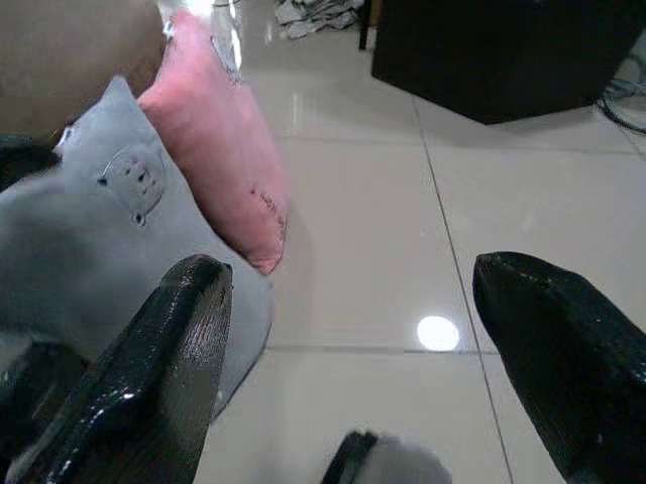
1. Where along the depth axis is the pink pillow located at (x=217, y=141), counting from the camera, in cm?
53.3 centimeters, roughly.
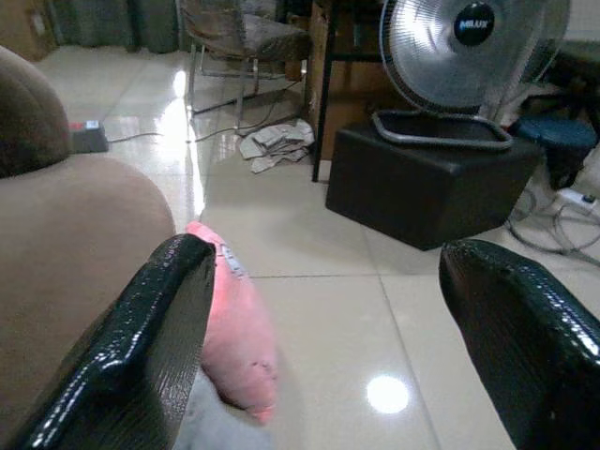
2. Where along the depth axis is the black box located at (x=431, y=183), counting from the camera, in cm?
101.8 centimeters, roughly.
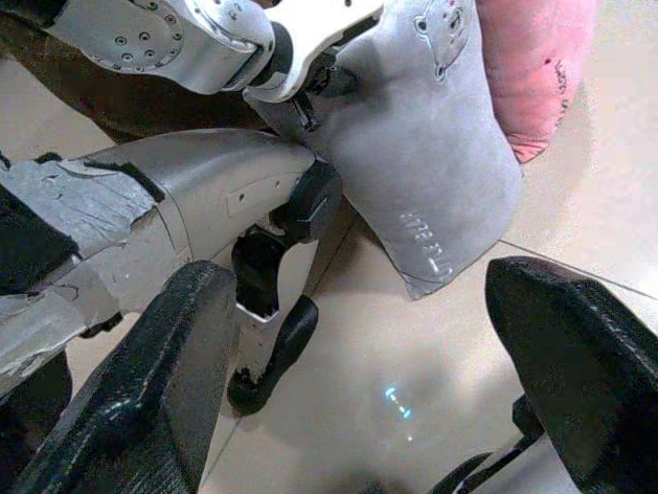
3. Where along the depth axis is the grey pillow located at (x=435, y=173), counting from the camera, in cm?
49.0 centimeters, roughly.
